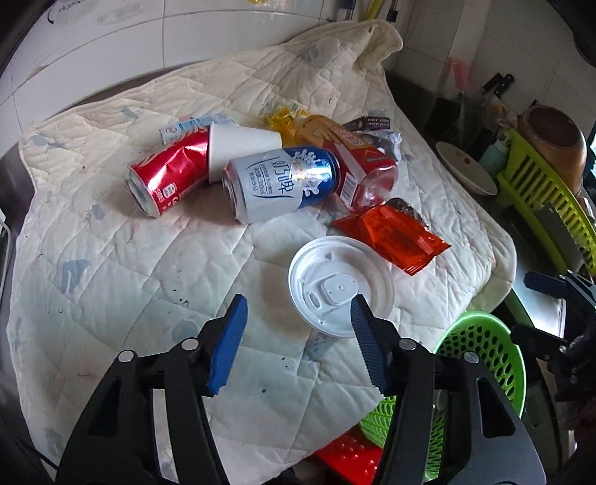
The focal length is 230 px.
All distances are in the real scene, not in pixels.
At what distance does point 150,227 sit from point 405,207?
284 millimetres

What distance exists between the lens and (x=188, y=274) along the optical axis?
0.615 feet

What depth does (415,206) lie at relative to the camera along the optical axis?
29.6 cm

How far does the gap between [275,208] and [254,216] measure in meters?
0.022

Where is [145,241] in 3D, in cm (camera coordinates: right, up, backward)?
(-15.8, 0.0, -19.7)

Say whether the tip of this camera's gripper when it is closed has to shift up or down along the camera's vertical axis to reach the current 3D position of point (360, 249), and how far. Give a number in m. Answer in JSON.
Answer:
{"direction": "up", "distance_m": 0.026}

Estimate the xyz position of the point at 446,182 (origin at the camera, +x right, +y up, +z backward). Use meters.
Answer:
(0.272, 0.108, -0.356)

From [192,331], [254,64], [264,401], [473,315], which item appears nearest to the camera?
[264,401]

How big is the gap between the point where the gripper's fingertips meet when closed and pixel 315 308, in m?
0.063

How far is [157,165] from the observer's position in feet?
0.589

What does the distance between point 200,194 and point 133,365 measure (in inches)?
8.69

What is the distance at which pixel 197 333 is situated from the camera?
15.9 cm

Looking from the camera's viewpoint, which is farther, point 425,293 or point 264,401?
point 425,293

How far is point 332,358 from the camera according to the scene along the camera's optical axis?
165 mm

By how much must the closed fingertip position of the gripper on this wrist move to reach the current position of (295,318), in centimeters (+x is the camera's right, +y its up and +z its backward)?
(-0.4, -2.8, -5.1)

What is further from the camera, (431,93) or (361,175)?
(431,93)

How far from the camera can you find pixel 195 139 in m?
0.205

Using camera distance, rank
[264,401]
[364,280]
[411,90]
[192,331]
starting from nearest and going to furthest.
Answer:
[264,401]
[192,331]
[364,280]
[411,90]

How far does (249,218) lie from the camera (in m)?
0.206

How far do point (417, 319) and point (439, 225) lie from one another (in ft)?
0.503

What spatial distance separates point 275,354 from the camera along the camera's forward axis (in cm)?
16.1

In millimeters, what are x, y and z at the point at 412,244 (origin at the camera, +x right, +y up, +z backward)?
(113, -3, -212)

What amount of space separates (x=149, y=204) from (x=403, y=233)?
0.257 metres

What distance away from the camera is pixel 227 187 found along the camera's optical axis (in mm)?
202

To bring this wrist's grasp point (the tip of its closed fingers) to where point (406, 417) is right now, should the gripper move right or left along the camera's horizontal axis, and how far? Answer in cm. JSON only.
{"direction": "right", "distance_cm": 2.8}

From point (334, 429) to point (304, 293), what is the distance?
121 millimetres

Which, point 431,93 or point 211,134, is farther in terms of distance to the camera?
point 431,93
